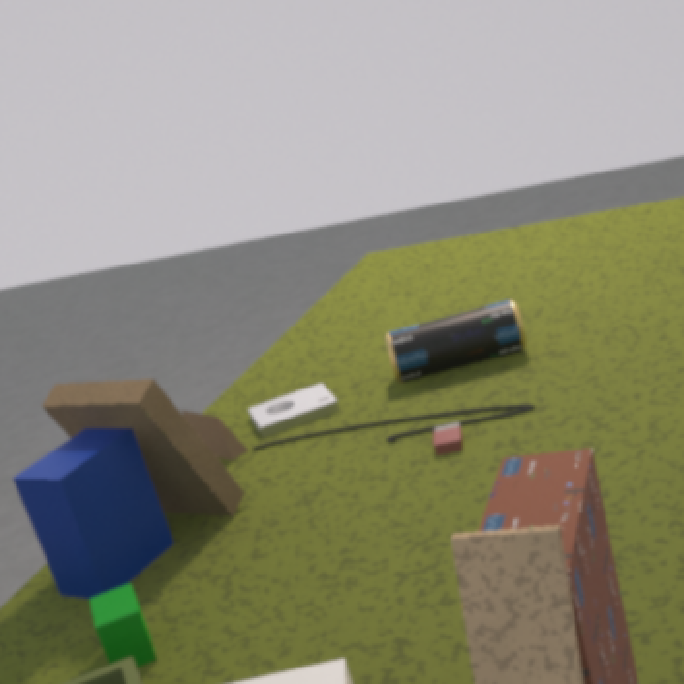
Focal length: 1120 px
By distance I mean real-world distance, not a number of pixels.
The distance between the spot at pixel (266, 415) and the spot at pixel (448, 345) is 0.196 meters.
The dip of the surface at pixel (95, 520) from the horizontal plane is 90 deg.
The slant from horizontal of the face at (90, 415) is 67 deg.
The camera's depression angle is 17 deg.
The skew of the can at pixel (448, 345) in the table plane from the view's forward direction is 88 deg.
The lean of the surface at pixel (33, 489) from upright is 2 deg.
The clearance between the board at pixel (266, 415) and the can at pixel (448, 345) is 0.064 meters.
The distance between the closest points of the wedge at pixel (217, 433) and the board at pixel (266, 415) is 0.027 meters.
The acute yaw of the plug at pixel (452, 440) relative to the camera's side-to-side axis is 85 deg.
